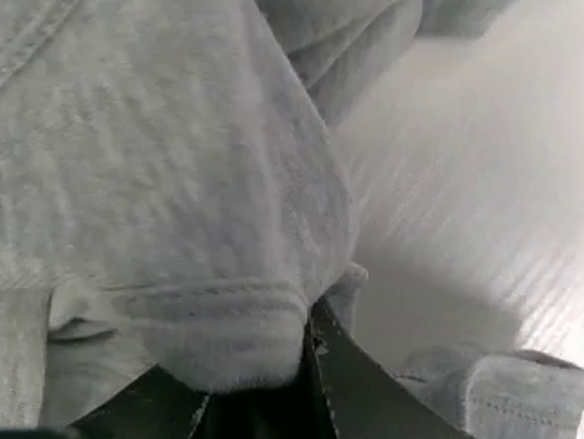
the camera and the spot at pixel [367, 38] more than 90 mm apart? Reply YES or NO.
YES
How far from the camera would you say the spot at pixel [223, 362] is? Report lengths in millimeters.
Depth: 99 mm.
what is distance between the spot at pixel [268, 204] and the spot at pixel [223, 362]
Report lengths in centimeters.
Straight line: 2.5 cm.
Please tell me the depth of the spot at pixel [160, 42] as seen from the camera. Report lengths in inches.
I'd estimate 4.2 in.
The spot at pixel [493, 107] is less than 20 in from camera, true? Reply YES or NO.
YES
